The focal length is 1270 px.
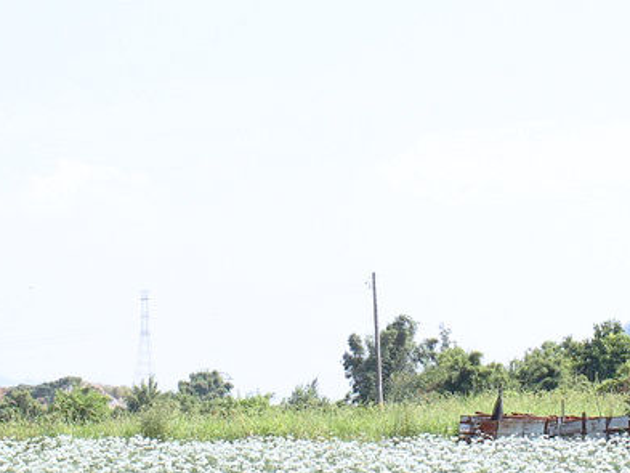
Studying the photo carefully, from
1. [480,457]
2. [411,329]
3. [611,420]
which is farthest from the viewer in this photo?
[411,329]

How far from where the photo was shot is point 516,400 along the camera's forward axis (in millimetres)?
28469

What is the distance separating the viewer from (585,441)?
1609cm

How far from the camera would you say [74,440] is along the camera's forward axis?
68.5 ft

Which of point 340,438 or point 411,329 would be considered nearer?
point 340,438

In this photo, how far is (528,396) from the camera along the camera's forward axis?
1155 inches

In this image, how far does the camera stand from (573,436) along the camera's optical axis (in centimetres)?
1862

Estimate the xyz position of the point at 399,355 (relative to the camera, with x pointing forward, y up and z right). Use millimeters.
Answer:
(53531, -5000, 3606)

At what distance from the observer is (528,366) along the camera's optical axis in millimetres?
42628

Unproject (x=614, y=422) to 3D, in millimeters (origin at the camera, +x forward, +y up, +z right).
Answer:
(19060, -2862, 4572)

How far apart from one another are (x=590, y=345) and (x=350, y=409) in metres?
19.2

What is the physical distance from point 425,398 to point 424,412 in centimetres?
1179

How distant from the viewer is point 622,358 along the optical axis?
4532 centimetres

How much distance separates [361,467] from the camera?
12.6 meters

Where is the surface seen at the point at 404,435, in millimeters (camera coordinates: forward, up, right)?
(23383, -3648, 1664)

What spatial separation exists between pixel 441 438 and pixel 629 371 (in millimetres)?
14029

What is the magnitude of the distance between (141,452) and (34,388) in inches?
2492

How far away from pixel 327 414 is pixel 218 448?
458 inches

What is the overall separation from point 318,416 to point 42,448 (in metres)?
8.71

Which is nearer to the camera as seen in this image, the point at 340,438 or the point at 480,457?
the point at 480,457

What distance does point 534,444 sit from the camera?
15.5 metres

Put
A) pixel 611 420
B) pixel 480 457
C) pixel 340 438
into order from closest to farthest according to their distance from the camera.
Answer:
pixel 480 457
pixel 611 420
pixel 340 438
